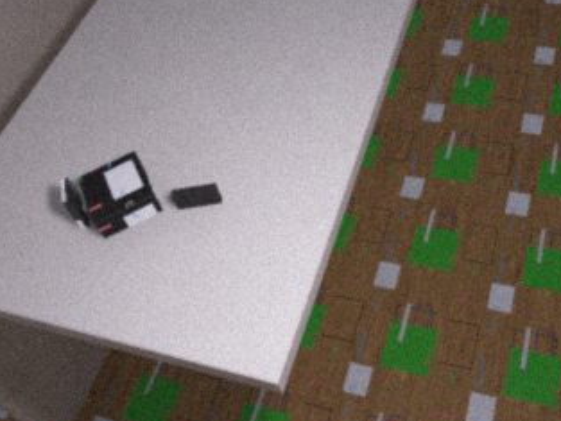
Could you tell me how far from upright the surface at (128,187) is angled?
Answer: 90 deg
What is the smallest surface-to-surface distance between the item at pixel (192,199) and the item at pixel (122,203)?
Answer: 19 mm
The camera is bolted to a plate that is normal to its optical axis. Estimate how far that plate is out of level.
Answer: 37 deg
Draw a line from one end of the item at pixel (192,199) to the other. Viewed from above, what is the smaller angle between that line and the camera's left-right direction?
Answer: 2 deg
